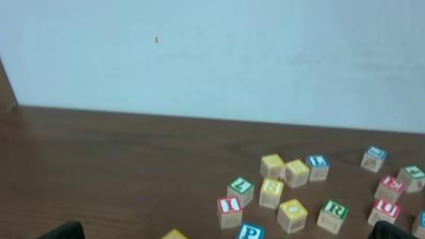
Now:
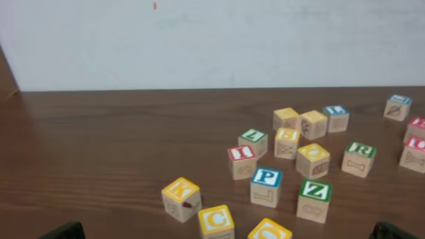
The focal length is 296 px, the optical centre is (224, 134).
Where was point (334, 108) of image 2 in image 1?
[316, 159]
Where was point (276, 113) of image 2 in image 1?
[263, 160]
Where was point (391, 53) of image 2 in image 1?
[374, 101]
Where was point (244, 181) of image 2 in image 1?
[230, 230]
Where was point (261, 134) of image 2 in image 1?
[248, 185]
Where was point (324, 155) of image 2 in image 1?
[302, 213]
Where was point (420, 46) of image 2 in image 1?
[401, 98]
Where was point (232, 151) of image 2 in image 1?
[221, 202]
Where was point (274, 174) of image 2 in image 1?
[257, 231]
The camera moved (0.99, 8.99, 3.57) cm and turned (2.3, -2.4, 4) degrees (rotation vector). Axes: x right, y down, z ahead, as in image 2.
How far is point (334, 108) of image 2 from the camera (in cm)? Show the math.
Same point in image 1: (316, 159)
Lens distortion: small
Corrected for the turn = (316, 159) rotated by (-2.3, 2.4, -4) degrees = (332, 164)
Shift in y = 164 − 108 = 56 px
Pixels from centre = 164 − 134 = 30 px
Depth = (focal length × move down − pixels from centre × move ahead) ÷ shift = (296 × 8.99 − 30 × 3.57) ÷ 56 = (2661.04 − 107.1) ÷ 56 = 2553.94 ÷ 56 = 45.6 cm
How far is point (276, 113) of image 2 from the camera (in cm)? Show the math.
Same point in image 1: (263, 160)
Lens distortion: small
Corrected for the turn = (263, 160) rotated by (-2.3, 2.4, -4) degrees = (278, 169)
Shift in y = 169 − 113 = 56 px
Pixels from centre = 169 − 134 = 35 px
Depth = (focal length × move down − pixels from centre × move ahead) ÷ shift = (296 × 8.99 − 35 × 3.57) ÷ 56 = (2661.04 − 124.95) ÷ 56 = 2536.09 ÷ 56 = 45.3 cm
